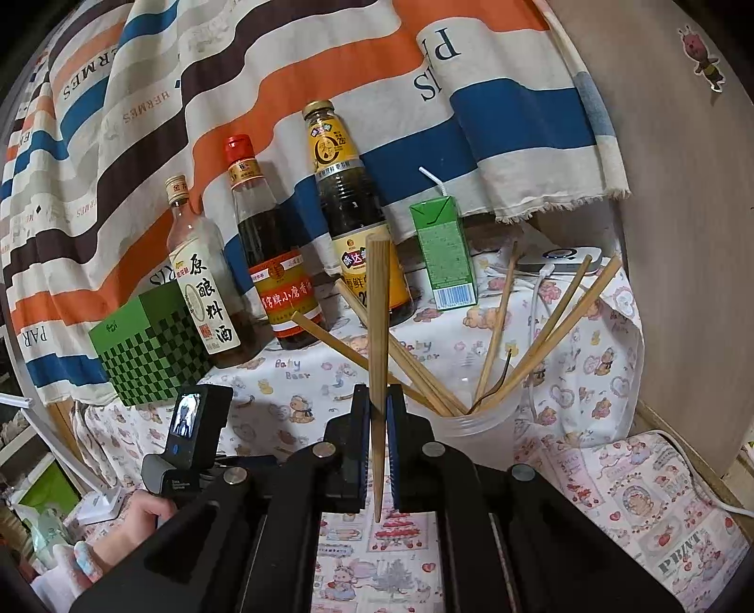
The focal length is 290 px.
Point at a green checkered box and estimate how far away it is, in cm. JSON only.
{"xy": [151, 339], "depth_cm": 26.3}
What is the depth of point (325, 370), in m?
0.29
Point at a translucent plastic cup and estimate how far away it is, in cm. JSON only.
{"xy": [477, 428], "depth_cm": 19.1}
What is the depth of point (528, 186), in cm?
18.8
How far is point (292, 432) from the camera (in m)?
0.32
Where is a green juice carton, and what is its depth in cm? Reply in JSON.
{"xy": [442, 255], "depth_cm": 26.1}
